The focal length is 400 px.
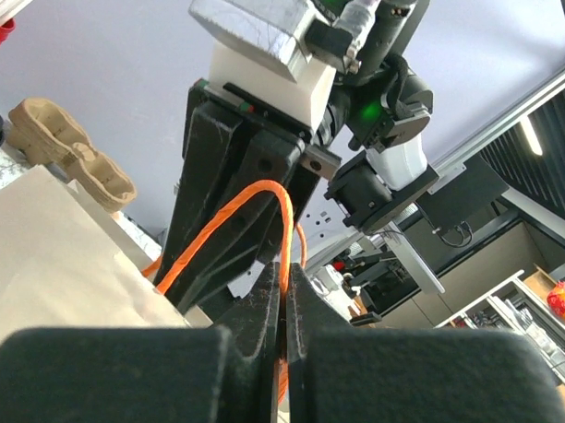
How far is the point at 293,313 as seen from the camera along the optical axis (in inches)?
3.63

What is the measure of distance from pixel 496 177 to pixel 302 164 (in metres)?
0.997

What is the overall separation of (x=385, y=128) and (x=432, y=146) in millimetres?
669

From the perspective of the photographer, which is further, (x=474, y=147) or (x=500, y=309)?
(x=500, y=309)

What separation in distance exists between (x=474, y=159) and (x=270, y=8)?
1.041 metres

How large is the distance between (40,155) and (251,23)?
24.01 inches

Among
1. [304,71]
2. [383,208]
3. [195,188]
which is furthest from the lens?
[383,208]

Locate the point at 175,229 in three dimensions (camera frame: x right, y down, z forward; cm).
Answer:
(-5.3, 0.9, 20.0)

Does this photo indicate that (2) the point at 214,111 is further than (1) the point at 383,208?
No

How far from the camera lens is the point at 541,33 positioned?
2.682 feet

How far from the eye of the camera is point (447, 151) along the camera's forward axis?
91.0cm

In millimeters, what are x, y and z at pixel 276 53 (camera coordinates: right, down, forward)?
(-2, -55, 139)

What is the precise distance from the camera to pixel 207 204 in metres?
0.194

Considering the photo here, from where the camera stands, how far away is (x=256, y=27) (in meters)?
0.139

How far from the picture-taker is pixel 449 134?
0.890 m

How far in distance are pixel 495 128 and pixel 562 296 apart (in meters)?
3.571

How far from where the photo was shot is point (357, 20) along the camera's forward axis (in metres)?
0.146

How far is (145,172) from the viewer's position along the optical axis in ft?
2.709

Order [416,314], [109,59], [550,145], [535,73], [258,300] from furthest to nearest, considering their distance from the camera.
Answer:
[416,314], [550,145], [535,73], [109,59], [258,300]

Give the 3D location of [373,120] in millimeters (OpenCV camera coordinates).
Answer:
(67, -67, 290)

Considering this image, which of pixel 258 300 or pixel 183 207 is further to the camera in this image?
pixel 183 207

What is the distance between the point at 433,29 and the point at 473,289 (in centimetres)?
424.2

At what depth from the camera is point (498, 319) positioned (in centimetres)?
404.1
